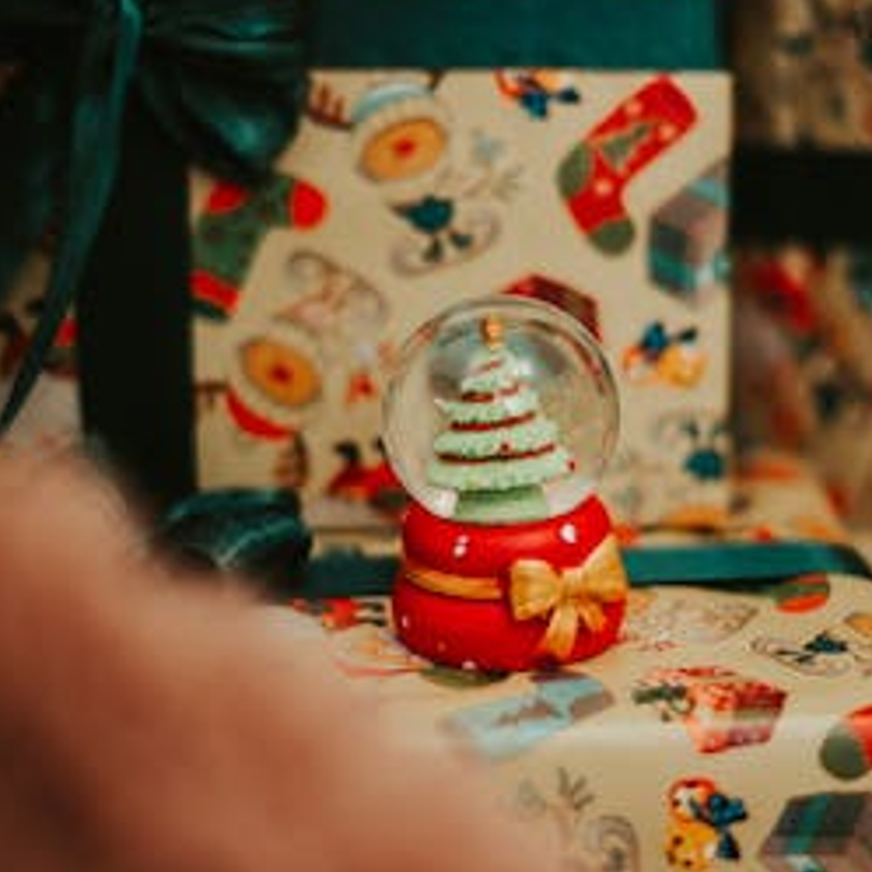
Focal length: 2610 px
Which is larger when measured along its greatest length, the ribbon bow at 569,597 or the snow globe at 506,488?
the snow globe
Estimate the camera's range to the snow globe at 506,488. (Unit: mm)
594 mm
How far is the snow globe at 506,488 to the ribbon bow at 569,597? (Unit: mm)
29 mm
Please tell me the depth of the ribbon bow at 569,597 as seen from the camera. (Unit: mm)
590 mm
